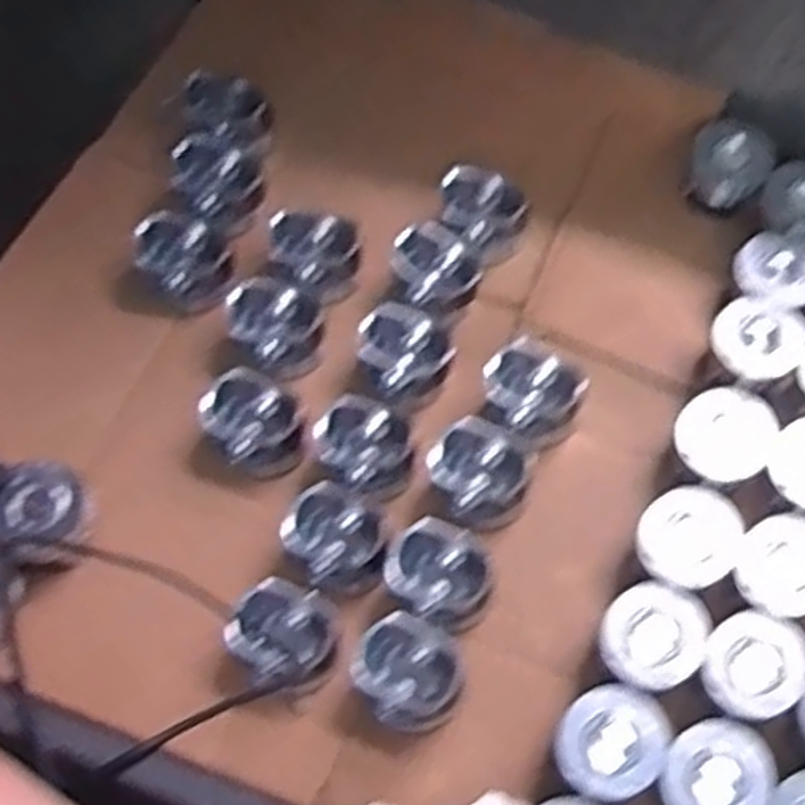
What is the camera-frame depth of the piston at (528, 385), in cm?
82.2
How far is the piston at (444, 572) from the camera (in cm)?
75.8
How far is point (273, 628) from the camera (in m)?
0.711
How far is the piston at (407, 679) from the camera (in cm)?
73.2
